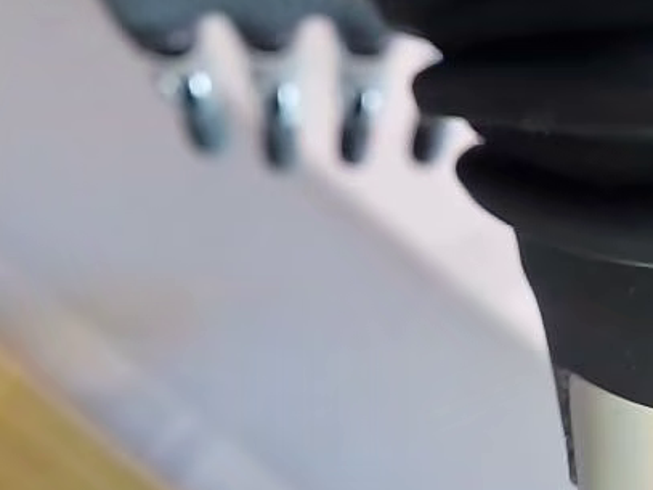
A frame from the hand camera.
Which of the surface at (567,416) or the surface at (448,114) is the shorter distance from the camera? Answer in JSON. Answer: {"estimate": "surface at (448,114)"}
Which of the surface at (210,323) or the surface at (613,397) is the shorter distance from the camera? Answer in JSON. Answer: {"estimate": "surface at (613,397)"}
Which of the surface at (287,57) or the surface at (502,61) is the shorter distance from the camera? Answer in JSON. Answer: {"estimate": "surface at (502,61)"}
Give me the range from the camera to the surface at (607,301). In centimetres, please. A rough figure will do. Answer in JSON. Answer: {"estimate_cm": 8}
How far is the surface at (502,61) located from the surface at (567,416)? In centimetres, please. A rough figure will do. Answer in JSON. Answer: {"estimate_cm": 8}
Taking depth into account, what's the distance between the surface at (448,114) and the surface at (210,323)? In centimetres, please. A rough figure will do. Answer in JSON. Answer: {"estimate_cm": 46}
distance the surface at (613,397) and the surface at (607,301)
In centimetres, please. A rough figure will do. Answer in JSON. Answer: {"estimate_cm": 2}
